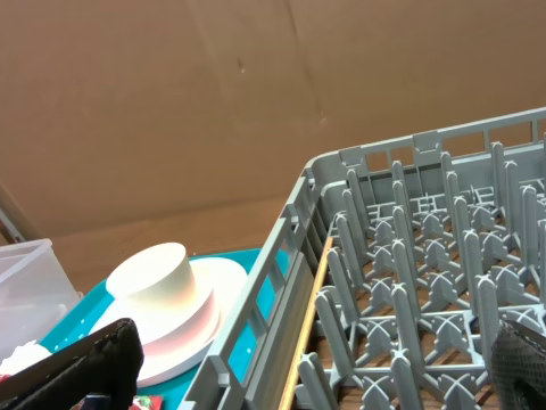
To reach the dish rack seen at 524,234, the hand has to go right.
In the pointing direction, the distance still to close between the jaws and the dish rack seen at 524,234 is 211mm.
